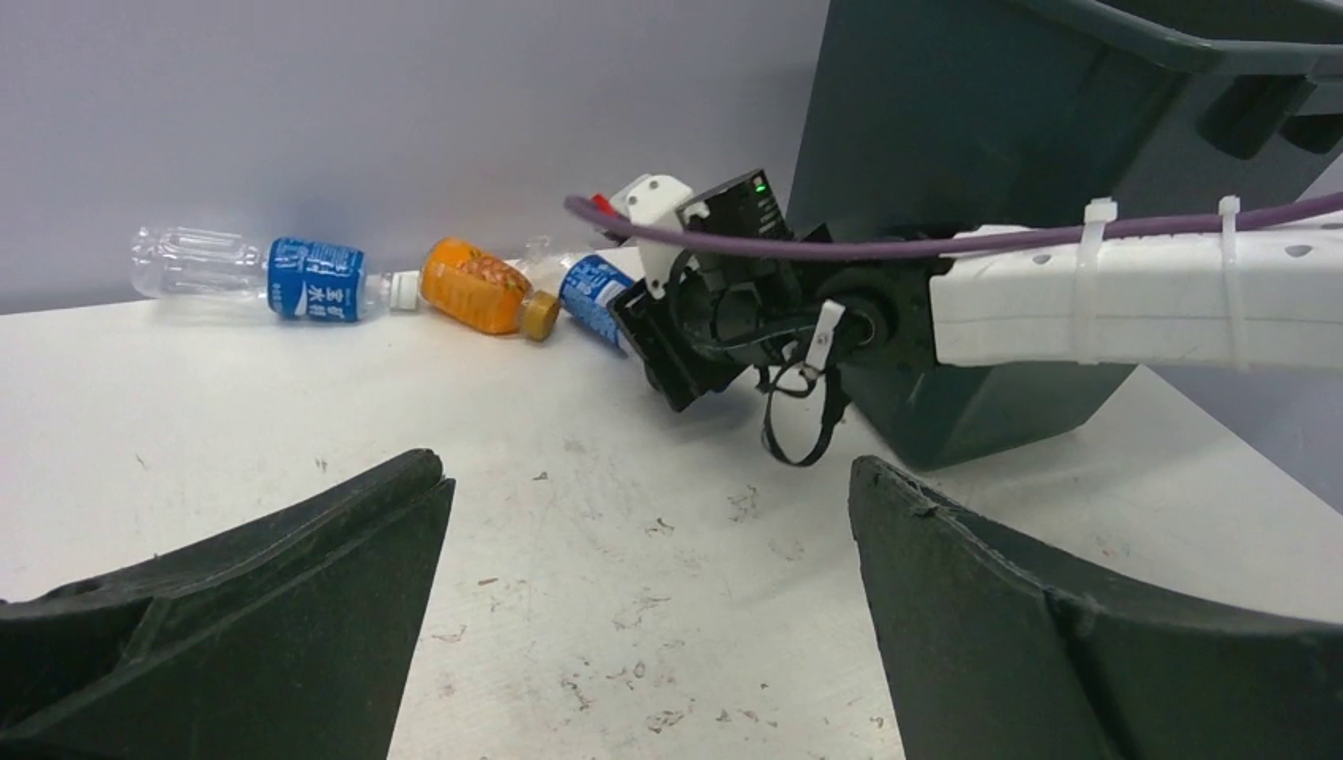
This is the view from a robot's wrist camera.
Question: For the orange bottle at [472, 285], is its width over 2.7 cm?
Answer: yes

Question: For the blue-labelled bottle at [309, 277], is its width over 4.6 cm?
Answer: yes

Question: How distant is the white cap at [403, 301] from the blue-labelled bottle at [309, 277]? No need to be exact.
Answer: 8 cm

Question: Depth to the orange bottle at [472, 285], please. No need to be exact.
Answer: 59 cm

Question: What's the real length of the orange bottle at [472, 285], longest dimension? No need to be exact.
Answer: 12 cm

